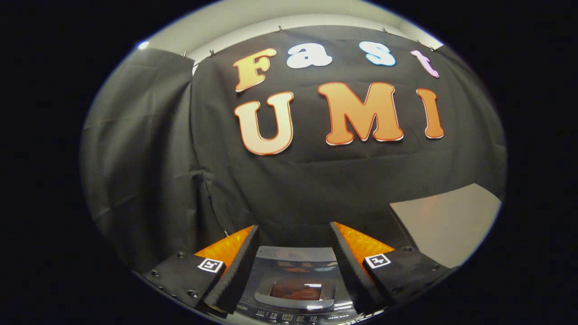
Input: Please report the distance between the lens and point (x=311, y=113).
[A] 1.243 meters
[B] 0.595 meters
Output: B
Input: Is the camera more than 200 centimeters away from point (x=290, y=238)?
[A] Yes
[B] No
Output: B
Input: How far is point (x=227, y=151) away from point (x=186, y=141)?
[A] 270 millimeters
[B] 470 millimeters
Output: A
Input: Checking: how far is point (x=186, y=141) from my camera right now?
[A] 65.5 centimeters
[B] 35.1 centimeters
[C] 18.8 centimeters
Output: A
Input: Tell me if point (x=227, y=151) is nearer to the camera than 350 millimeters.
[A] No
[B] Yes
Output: A
